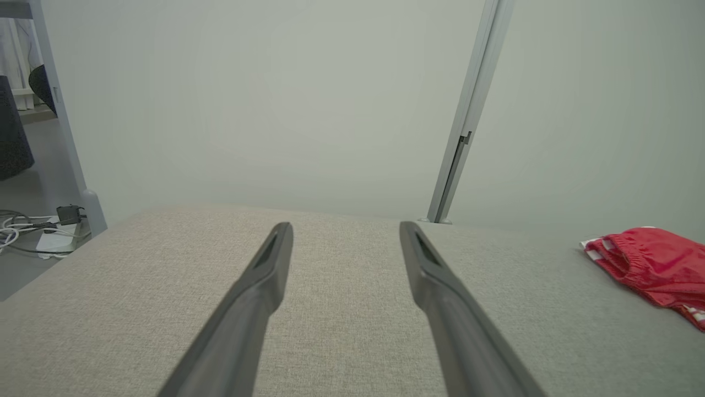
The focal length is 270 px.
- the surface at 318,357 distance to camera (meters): 0.226
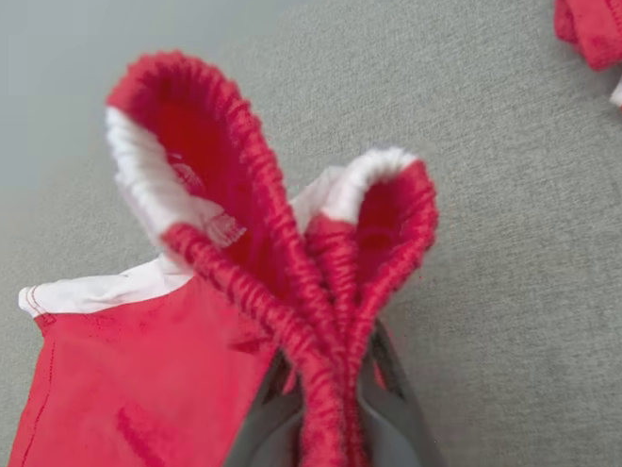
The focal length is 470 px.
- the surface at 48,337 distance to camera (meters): 0.308
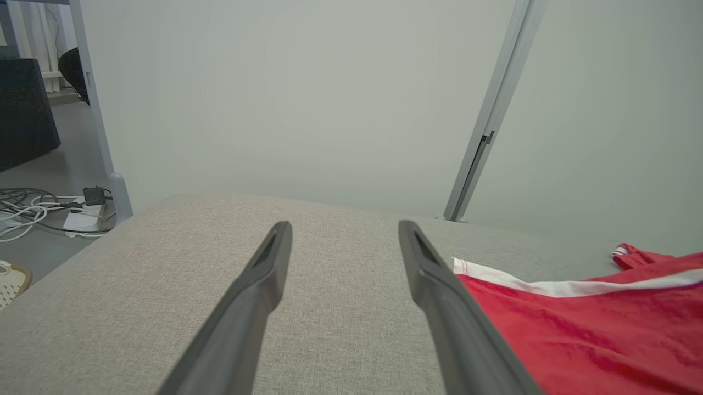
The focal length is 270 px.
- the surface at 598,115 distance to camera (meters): 0.680
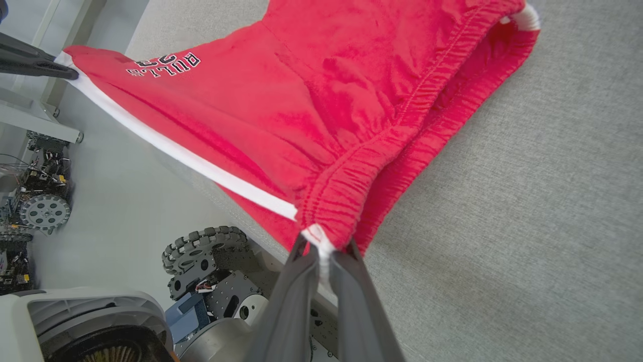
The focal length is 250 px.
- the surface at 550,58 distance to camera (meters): 0.151
